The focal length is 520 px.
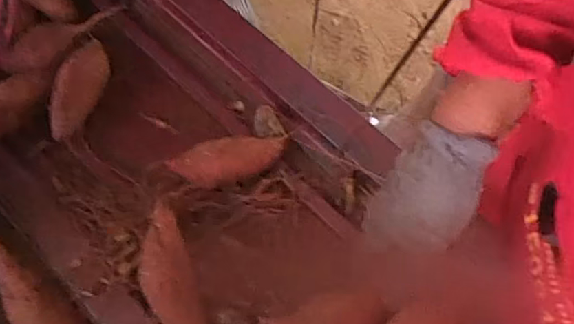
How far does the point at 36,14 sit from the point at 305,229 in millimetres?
435

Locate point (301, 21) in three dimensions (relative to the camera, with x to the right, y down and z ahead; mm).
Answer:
(42, -419, 1557)

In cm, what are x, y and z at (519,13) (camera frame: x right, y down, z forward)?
(15.5, -9.9, 34.8)

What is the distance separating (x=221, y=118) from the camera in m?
0.61

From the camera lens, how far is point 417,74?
4.816 feet

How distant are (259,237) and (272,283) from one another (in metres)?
0.05

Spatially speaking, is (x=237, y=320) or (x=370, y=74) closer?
(x=237, y=320)

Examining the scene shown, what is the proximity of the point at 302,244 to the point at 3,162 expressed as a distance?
36.2 centimetres

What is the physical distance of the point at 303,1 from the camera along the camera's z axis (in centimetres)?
158.0

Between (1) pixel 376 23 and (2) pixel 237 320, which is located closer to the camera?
(2) pixel 237 320

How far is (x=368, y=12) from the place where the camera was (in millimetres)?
1582

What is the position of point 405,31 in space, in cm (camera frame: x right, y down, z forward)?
(35.4, -38.9, 155.7)

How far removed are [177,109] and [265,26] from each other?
0.98 meters

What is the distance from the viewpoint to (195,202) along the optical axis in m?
0.56

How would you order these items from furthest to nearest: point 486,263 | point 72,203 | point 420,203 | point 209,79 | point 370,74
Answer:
point 370,74 → point 209,79 → point 72,203 → point 486,263 → point 420,203

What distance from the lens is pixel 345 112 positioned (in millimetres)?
575

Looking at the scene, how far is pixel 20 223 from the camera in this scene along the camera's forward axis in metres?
0.57

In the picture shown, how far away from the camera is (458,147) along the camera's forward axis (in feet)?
1.16

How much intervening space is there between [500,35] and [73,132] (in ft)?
1.52

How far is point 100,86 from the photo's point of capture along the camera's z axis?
61.1 cm

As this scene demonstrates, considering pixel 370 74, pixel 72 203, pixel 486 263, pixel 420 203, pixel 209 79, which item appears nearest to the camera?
pixel 420 203

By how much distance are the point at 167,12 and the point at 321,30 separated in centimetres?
94.6

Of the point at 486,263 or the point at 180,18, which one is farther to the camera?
the point at 180,18
